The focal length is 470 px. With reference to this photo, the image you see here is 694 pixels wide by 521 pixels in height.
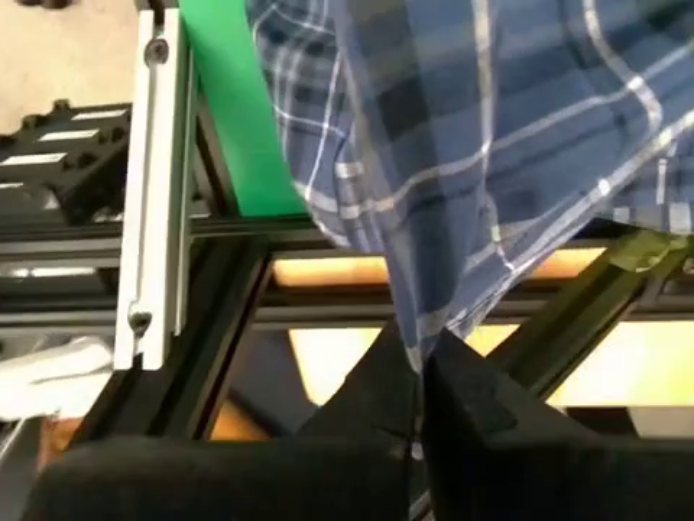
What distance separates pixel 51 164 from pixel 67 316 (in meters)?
0.104

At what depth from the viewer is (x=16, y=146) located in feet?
1.197

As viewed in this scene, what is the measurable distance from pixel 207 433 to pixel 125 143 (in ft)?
0.836

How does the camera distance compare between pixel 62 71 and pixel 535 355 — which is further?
pixel 62 71

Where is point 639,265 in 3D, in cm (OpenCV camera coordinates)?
(12.5, 0.2, 19.2)

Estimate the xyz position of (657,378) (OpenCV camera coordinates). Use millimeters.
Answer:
(214, 81, 310)

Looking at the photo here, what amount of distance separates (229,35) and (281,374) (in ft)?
0.776

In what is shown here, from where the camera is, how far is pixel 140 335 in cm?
18.2

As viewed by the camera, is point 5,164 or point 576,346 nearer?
point 576,346

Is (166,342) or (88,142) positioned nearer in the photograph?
(166,342)

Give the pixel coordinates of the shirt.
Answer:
(487, 159)

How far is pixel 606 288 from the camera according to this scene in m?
0.186

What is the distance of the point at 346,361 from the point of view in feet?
1.098

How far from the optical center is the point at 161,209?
19.0cm

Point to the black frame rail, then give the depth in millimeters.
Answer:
[298,238], 256 millimeters

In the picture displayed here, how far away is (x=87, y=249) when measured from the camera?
28.3 centimetres

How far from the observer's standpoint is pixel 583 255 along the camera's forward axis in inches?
9.34

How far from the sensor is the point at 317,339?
32.4 centimetres

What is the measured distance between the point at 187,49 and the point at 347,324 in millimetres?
172
